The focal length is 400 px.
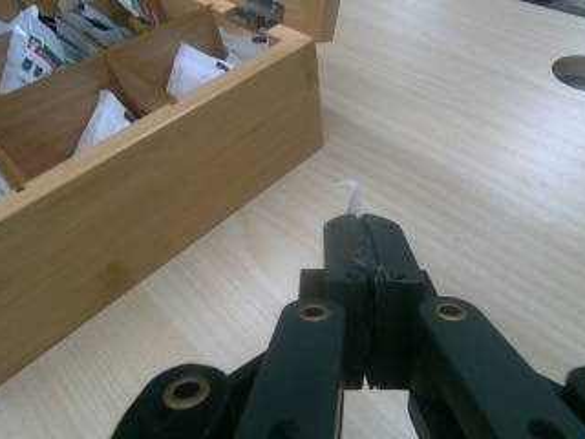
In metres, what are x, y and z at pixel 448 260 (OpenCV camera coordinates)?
(0.081, 0.021, 0.201)

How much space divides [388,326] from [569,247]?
17.1 centimetres

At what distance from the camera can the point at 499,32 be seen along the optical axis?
13.02 inches

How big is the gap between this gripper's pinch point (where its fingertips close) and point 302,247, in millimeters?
106

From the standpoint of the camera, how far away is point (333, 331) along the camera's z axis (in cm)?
6.6

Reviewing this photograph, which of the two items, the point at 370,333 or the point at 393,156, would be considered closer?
the point at 370,333

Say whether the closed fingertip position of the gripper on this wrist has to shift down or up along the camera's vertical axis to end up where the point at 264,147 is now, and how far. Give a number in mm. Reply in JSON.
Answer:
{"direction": "up", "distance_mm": 47}

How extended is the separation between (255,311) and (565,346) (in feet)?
0.469

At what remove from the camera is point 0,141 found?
0.682ft

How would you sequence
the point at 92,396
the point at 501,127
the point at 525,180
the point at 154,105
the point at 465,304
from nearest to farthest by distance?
the point at 465,304 → the point at 92,396 → the point at 154,105 → the point at 525,180 → the point at 501,127

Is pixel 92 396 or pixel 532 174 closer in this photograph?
pixel 92 396

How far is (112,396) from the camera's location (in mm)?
182

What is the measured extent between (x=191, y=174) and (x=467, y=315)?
0.158 m

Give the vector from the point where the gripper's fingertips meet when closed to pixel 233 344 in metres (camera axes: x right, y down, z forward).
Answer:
(-0.044, 0.052, 0.077)

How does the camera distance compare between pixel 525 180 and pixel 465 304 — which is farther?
pixel 525 180

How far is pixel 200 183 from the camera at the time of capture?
20.7 cm

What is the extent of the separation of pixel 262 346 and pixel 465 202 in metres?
0.138

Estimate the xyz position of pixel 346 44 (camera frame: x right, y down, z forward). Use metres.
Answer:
(0.047, -0.151, 0.341)

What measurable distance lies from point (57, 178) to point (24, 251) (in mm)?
32

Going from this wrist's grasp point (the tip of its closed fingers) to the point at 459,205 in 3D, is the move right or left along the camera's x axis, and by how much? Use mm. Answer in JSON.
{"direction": "right", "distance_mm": 79}

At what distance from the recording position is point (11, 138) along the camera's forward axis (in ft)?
0.690

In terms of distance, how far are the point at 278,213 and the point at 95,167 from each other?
0.330 ft

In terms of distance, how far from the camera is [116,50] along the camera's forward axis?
0.220 metres

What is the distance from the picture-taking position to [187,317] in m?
0.200

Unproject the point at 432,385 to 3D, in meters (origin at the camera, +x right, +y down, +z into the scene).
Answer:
(0.024, 0.029, 0.067)

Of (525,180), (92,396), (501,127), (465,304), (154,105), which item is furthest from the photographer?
(501,127)

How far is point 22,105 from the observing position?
20.6 centimetres
